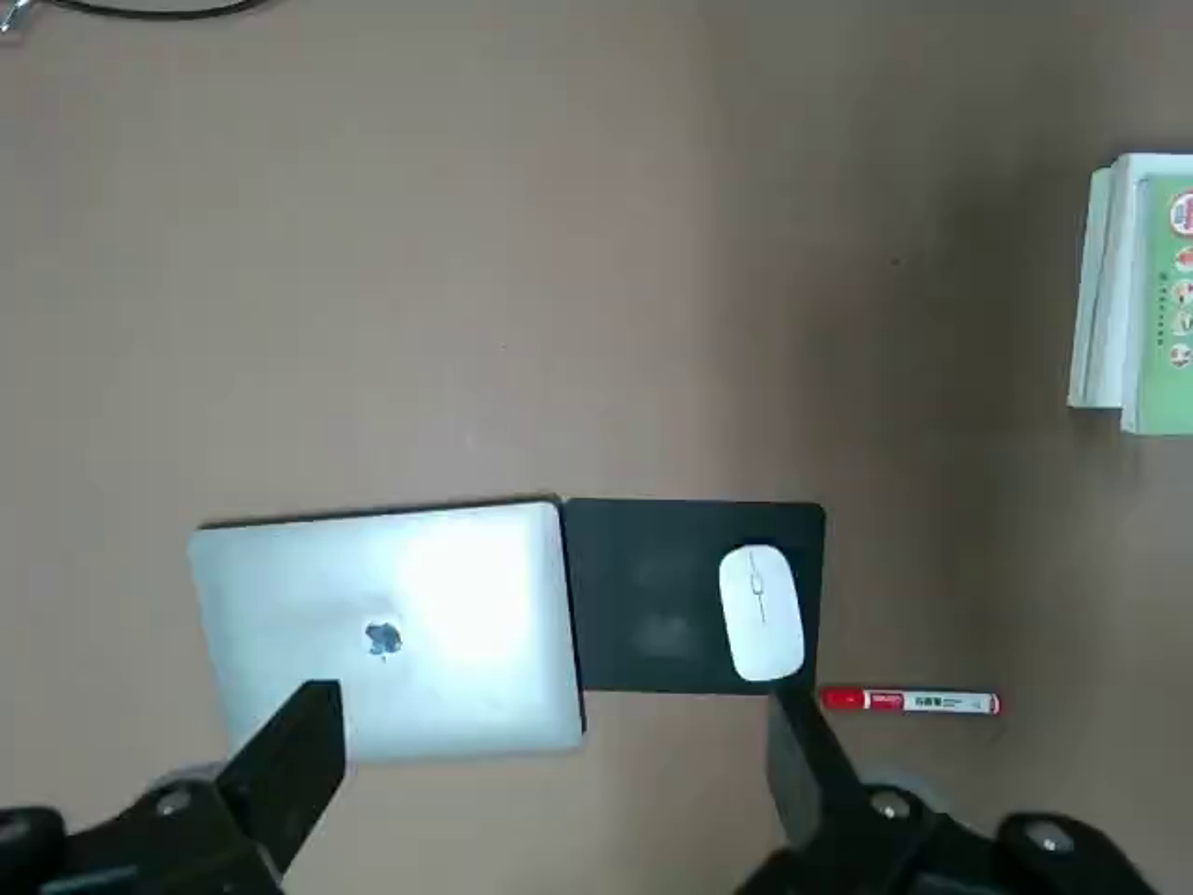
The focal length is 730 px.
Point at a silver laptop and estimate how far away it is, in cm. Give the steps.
Pixel: (433, 610)
Endpoints: (212, 652), (568, 624)
Size in pixels = √((568 − 212)² + (652 − 624)²) = 357 px
Actual size ≈ 30.3 cm
Depth = focal length × actual size / size in pixels = 730 × 30.3 / 357 = 62.0 cm
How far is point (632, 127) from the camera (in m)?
0.532
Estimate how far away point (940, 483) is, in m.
0.565
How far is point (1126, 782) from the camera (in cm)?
59.8
